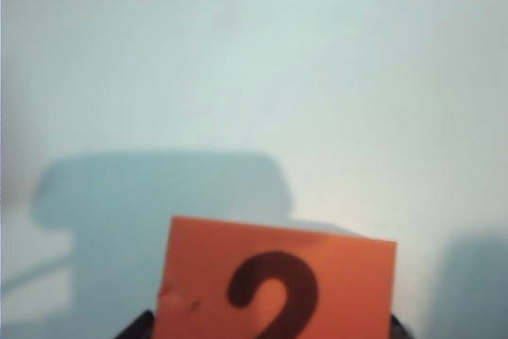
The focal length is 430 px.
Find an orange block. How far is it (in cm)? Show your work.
Position in the image: (274, 302)
Opposite edges: (158, 298), (388, 321)
Span in the image = sqrt((388 - 158)**2 + (321 - 298)**2) = 231 px
Real span ~ 4.9 cm
Distance = focal length * real span / span in the image = 430 * 4.9 / 231 = 9.1 cm
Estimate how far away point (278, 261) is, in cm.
9.3
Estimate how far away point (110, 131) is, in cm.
14.9
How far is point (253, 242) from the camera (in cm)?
9.3
